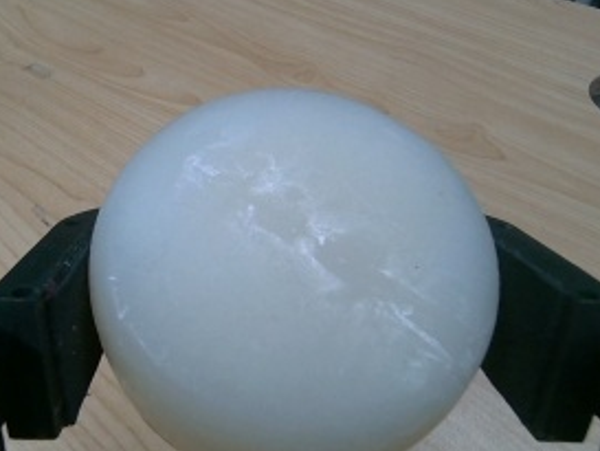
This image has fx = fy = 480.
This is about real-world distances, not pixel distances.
Q: How much is the distance from pixel <27, 126> to pixel <469, 232>?
A: Roughly 277 mm in a straight line.
Q: From the camera's point of view, is the white ball at pixel <293, 278> or pixel <484, 16> farther away?
A: Pixel <484, 16> is the more distant one.
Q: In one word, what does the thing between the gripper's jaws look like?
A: Ball
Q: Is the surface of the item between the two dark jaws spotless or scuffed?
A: It is scuffed, with whitish scratches and marks.
Q: How far away from the viewer does pixel <152, 111> sit?
A: I'd say 282 mm.
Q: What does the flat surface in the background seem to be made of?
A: Wood or wood-effect laminate
Q: How far away does pixel <574, 287> sit from the point where this was shot?
A: 76 mm.
